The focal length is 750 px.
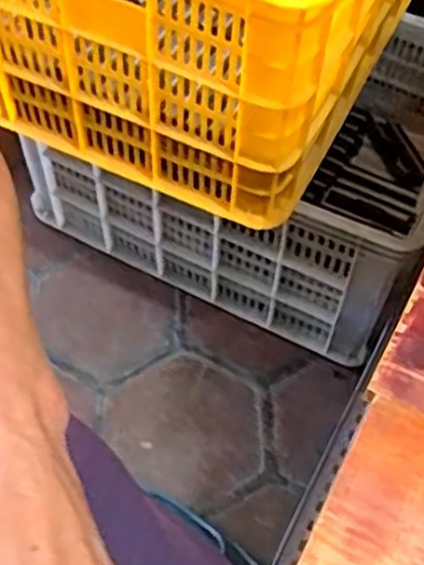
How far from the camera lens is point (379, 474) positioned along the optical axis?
34.0 centimetres

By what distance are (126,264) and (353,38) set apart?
53.3cm

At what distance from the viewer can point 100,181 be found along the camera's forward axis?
1.038m

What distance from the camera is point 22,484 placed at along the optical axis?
26.1 cm

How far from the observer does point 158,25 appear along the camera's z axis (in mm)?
679

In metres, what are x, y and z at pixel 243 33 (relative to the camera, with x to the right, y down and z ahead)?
(0.028, -0.216, 0.635)

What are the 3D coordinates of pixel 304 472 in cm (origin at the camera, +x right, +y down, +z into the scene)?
(12.3, 25.1, 99.4)

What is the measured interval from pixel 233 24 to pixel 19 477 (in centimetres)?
47.8

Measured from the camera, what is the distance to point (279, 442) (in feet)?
3.354

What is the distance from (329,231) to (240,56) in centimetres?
28.0

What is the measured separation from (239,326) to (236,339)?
2.1 centimetres

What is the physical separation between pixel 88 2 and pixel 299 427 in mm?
619

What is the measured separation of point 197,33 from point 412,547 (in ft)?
1.618

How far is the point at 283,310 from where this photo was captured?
3.503ft

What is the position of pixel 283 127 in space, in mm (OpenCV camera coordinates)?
(69, -149, 702)

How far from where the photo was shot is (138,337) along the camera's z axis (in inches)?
43.58

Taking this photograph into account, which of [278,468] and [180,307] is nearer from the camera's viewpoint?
[278,468]

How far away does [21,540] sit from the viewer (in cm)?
24.3

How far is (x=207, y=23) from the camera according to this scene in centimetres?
65.1
